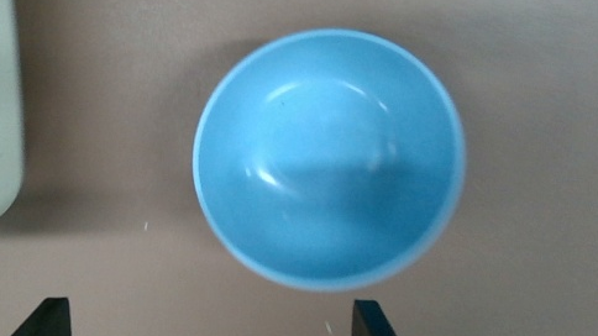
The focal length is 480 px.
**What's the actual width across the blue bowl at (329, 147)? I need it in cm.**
around 13.5 cm

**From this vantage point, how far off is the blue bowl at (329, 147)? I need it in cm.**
around 26.3 cm

